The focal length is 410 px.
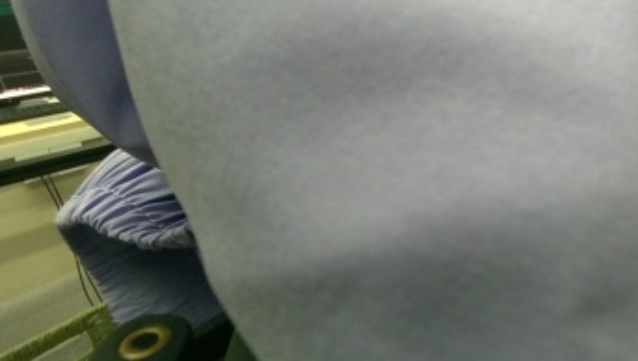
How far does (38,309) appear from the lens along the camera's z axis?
139.8 cm

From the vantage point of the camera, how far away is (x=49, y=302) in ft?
4.640

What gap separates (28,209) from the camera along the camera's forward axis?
1.312m

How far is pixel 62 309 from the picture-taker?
4.546ft

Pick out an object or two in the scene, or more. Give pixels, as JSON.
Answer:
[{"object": "cloth", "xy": [465, 179]}]

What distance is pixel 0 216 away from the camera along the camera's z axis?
1278 millimetres
